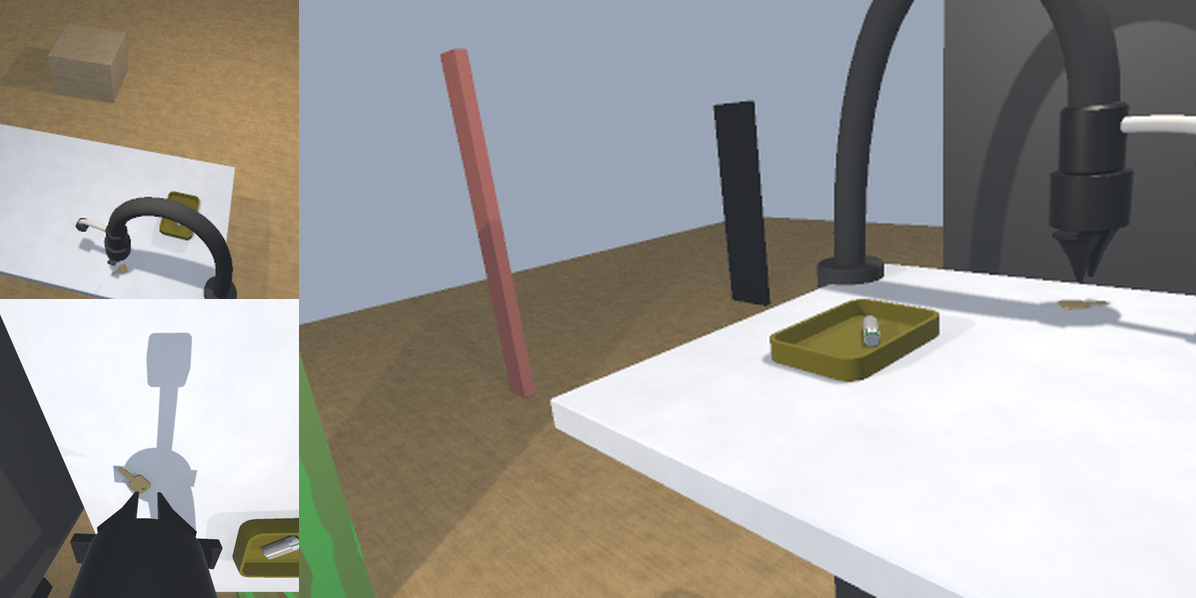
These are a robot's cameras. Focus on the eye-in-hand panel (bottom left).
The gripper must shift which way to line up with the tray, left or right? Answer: right
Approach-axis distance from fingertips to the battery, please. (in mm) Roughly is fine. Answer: 15
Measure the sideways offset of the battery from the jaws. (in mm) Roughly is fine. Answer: right by 187
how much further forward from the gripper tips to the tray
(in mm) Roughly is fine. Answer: 26
